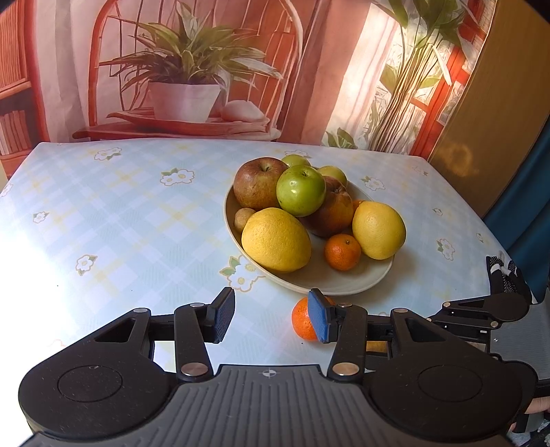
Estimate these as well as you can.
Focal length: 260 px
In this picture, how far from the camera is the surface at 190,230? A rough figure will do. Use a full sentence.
The surface at 190,230 sits 26 cm from the camera.
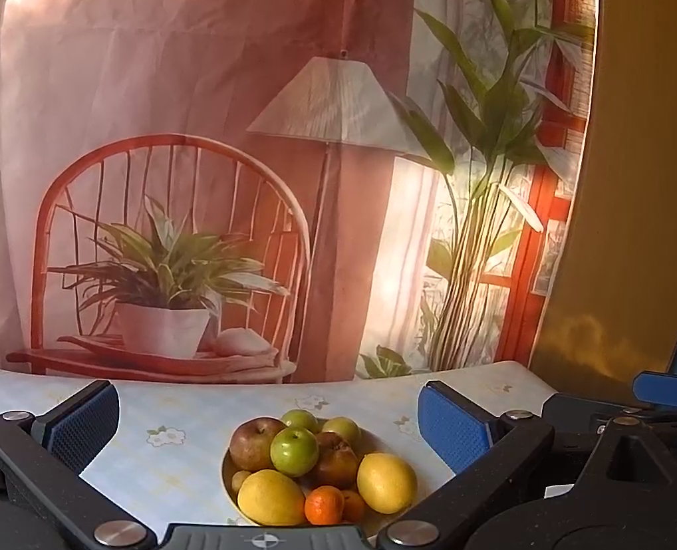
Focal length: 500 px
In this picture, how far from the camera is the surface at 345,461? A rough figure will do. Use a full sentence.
The surface at 345,461 sits 45 cm from the camera.
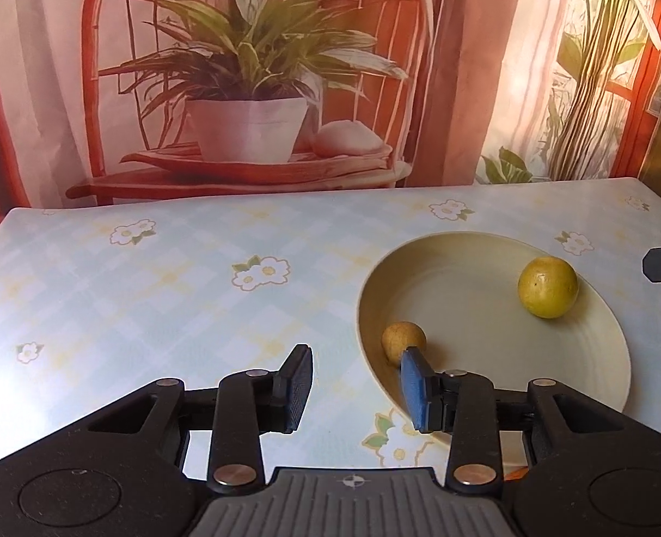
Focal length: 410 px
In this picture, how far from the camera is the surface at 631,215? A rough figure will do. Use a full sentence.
The surface at 631,215 sits 42 cm from the camera.
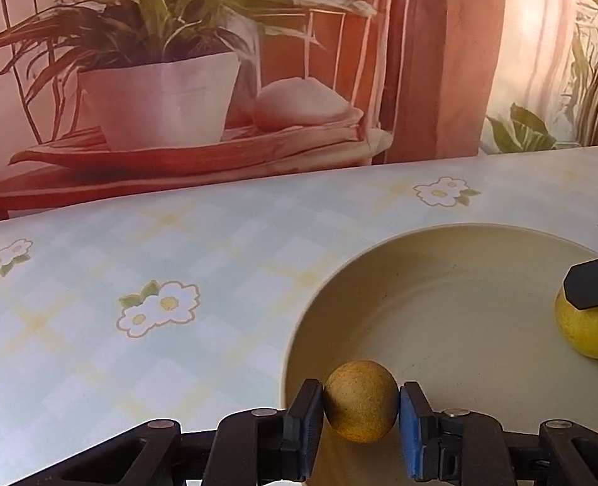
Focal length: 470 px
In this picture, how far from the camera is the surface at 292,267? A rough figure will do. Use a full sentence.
The surface at 292,267 sits 26 cm from the camera.
